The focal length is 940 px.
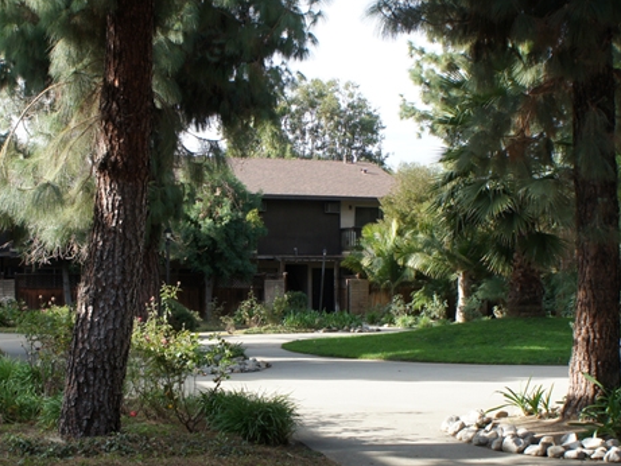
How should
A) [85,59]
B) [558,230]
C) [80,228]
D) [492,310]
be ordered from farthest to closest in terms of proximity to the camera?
[492,310]
[558,230]
[80,228]
[85,59]

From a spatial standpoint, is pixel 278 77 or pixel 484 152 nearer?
pixel 484 152

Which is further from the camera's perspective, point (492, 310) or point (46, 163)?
point (492, 310)

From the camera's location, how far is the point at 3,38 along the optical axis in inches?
448

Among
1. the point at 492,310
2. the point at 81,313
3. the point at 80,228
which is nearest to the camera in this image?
the point at 81,313

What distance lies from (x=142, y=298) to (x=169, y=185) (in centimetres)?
227

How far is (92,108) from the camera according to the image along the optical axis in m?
9.17

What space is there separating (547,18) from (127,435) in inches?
213

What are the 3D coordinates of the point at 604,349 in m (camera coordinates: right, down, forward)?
(2.89, 1.15, 9.19)

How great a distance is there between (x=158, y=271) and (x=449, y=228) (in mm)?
6002

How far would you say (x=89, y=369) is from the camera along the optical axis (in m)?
7.91

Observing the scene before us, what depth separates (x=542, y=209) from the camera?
997 centimetres

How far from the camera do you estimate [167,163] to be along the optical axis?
1510cm

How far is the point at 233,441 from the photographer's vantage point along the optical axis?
8245 millimetres

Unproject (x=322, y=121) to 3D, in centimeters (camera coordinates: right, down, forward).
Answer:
(75, -682, 5791)

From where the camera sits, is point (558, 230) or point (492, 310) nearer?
point (558, 230)

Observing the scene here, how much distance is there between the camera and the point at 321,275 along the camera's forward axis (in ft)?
124

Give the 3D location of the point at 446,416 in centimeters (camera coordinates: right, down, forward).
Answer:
(155, 209, 1062)

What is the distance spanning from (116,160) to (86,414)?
85.0 inches

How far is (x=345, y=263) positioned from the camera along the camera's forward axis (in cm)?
3378

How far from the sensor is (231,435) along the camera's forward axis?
27.7ft

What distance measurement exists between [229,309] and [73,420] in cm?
2757

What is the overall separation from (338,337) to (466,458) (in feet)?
56.6
